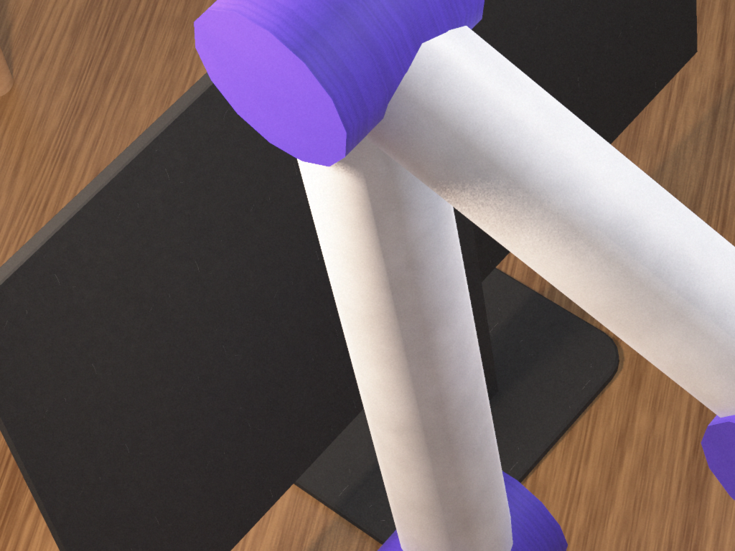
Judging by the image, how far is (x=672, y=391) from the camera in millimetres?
1563

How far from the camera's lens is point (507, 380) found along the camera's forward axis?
1.57m

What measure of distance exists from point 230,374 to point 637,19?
39.7 centimetres

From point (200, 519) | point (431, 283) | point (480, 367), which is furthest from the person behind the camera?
point (200, 519)

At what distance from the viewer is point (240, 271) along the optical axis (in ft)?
4.19

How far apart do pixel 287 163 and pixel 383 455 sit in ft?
0.64

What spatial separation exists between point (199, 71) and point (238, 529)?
1.607ft

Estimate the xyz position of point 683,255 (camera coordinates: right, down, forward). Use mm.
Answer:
(132, -9, 950)

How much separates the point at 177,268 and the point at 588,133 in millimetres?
346

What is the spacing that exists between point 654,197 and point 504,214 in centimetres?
6.6

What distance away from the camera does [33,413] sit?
118.5cm

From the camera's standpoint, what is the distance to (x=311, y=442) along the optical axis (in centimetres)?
144.8

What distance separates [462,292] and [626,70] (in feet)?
1.71

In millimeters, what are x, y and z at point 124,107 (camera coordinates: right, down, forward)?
(-191, -132, 1782)

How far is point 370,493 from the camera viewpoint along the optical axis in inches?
60.47

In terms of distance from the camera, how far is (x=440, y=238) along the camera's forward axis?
1.01 metres

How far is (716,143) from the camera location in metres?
1.68

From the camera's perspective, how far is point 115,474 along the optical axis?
1.28 metres

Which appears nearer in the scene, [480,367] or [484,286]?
[480,367]

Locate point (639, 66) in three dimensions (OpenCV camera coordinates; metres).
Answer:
(0.186, -0.144, 1.558)

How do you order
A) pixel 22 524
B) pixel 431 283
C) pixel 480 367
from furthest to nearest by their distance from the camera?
pixel 22 524
pixel 480 367
pixel 431 283

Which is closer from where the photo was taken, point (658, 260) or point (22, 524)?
point (658, 260)

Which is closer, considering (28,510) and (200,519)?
(200,519)
